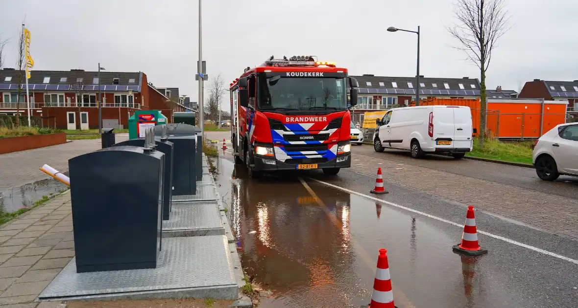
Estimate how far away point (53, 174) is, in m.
4.71
